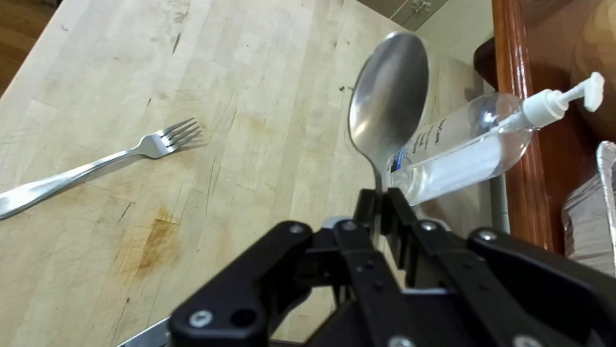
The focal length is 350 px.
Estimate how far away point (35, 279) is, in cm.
29.5
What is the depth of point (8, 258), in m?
0.291
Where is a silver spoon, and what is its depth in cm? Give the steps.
Location: (391, 91)
Endpoints: (366, 158), (413, 33)
Size in the image = √((413 - 366)² + (158 - 33)²) = 134 px
Actual size ≈ 5.7 cm
Distance = focal length · actual size / size in the image = 350 · 5.7 / 134 = 14.9 cm
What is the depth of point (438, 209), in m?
0.529
